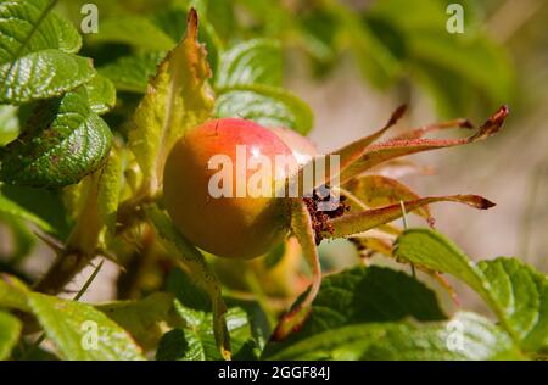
* **the yellow-green leaf at <171, 105> width (real):** 1.2 cm
* **the ripening fruit at <228, 188> real width:** 2.3 cm
* **3D dist the ripening fruit at <228, 188> to the yellow-green leaf at <171, 105>:** 2.6 cm
* **max dimension of the yellow-green leaf at <171, 105>:** 3.1 cm
